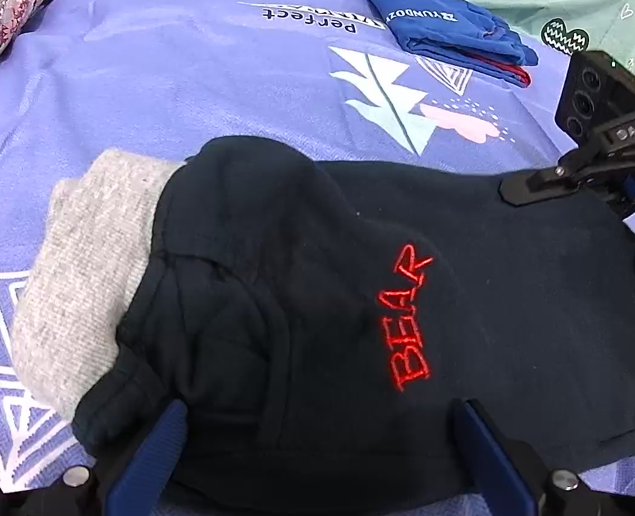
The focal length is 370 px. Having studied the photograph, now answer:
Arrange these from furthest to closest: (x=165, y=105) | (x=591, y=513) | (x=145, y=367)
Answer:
(x=165, y=105) > (x=145, y=367) > (x=591, y=513)

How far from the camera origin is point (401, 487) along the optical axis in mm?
96

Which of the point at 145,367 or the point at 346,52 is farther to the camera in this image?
the point at 346,52

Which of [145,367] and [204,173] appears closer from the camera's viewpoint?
[145,367]

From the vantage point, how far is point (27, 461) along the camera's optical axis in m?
0.086

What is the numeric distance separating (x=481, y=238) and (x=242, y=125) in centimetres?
16.0

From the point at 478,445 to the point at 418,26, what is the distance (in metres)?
0.421

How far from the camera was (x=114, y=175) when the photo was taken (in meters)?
0.121

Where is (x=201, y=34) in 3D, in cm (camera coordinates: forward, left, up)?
(29.3, 10.8, 21.4)

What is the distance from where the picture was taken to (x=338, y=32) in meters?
0.340

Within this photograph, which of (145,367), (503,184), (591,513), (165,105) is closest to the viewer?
(591,513)

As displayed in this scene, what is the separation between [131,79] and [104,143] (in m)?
0.084

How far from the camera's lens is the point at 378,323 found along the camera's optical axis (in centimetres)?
12.4

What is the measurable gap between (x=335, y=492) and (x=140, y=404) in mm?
63

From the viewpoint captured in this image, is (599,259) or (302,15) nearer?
(599,259)

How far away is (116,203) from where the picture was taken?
0.116 metres

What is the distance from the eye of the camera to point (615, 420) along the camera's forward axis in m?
0.119

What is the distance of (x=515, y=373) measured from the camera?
0.420 ft

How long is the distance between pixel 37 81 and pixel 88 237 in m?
0.239

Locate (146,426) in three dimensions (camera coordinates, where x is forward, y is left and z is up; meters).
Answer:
(0.084, 0.046, -0.044)

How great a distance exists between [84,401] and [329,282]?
88mm

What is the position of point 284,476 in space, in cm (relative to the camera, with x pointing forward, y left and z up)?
(9.4, 1.0, -6.3)

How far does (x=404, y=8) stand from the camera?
1.224 ft
